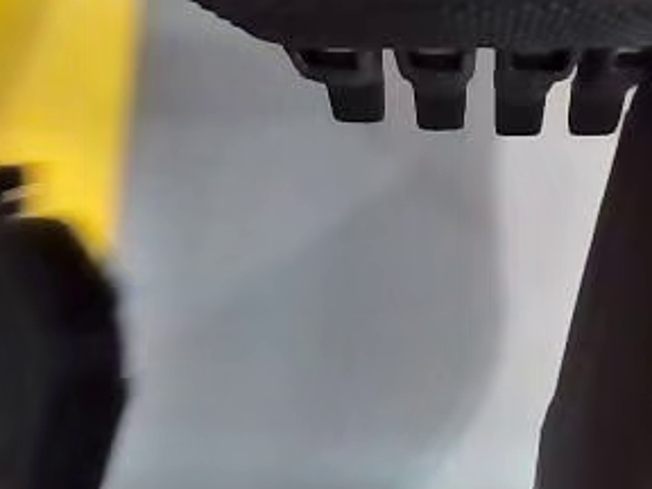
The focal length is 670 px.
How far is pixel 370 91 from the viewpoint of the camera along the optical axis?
5.80 inches

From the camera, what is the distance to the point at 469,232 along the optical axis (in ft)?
2.17

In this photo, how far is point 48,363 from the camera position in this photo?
0.27 meters

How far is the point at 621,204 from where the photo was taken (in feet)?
0.20

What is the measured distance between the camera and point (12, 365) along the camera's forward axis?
0.24 meters

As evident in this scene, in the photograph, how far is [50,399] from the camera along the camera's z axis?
0.27 metres

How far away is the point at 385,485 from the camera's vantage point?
2.270 feet

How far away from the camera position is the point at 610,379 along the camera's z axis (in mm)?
62

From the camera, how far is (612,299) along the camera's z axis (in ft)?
0.20
